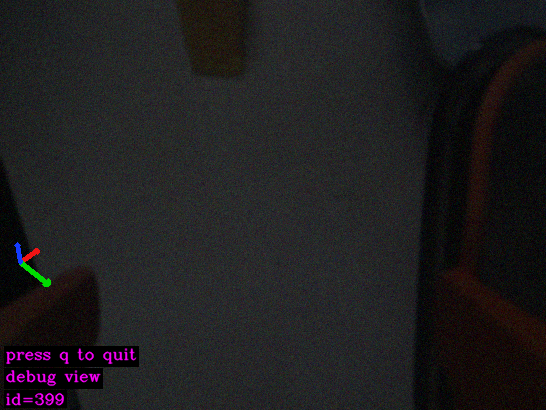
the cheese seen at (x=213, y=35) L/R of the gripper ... Left.
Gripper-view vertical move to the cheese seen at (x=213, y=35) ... Up.
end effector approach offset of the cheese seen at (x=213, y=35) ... 164 millimeters.
